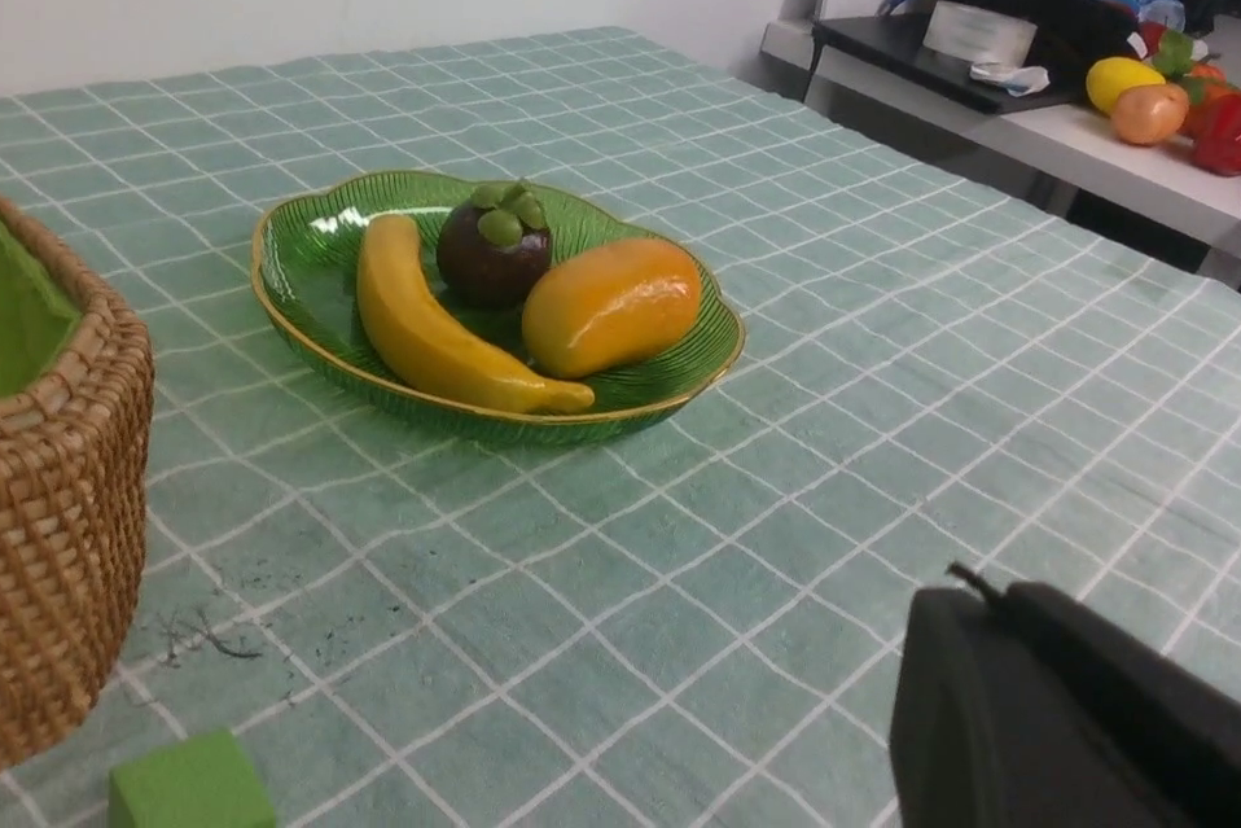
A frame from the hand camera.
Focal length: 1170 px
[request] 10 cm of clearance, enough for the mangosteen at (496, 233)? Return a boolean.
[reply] True
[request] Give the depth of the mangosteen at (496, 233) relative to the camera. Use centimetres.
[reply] 61.9 cm
